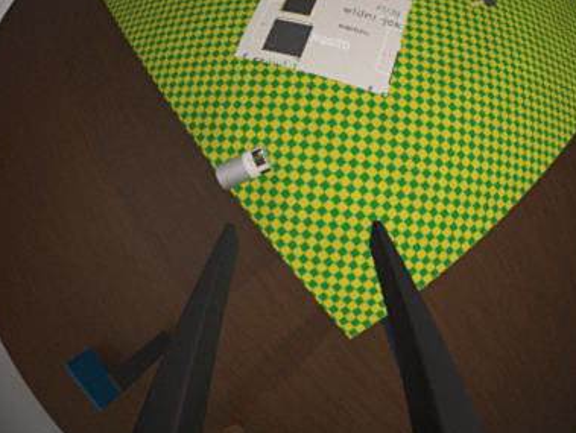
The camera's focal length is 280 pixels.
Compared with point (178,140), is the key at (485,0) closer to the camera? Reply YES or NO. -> YES
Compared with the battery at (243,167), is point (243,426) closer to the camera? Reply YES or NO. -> NO
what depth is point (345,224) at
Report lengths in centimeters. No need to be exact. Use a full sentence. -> The distance between the lens and point (345,224) is 33cm.
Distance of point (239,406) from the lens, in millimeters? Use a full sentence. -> From the lens, point (239,406) is about 1449mm away.
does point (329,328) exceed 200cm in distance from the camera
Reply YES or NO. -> NO
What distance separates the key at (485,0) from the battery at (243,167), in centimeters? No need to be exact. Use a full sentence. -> A straight line from the key at (485,0) to the battery at (243,167) would be 45cm long.
